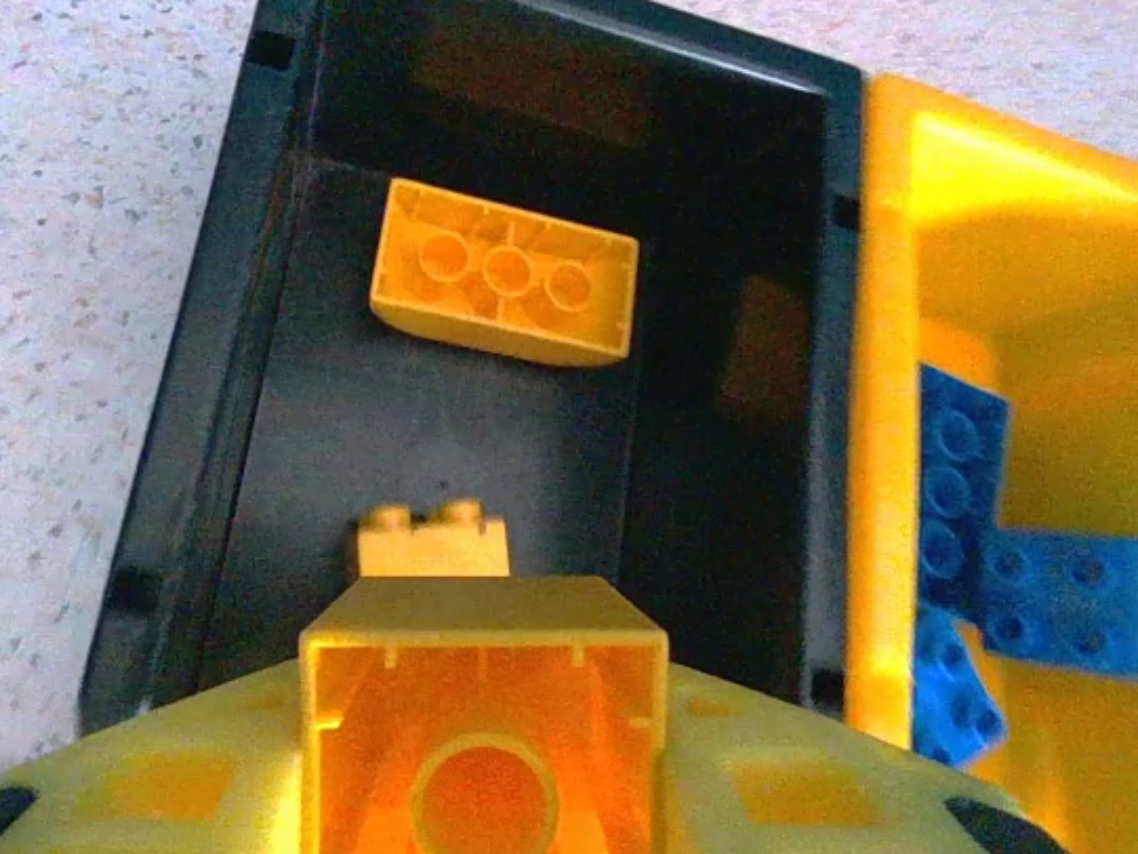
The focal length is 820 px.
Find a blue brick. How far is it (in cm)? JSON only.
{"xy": [1059, 596], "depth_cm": 19.2}
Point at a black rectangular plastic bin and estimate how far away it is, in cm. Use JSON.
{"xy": [428, 57], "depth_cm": 17.0}
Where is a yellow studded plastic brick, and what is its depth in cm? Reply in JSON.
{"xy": [480, 274], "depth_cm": 20.1}
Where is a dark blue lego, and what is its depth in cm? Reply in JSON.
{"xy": [958, 720], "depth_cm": 18.1}
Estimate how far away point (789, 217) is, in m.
0.169
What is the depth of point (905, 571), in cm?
14.3
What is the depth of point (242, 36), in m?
0.219
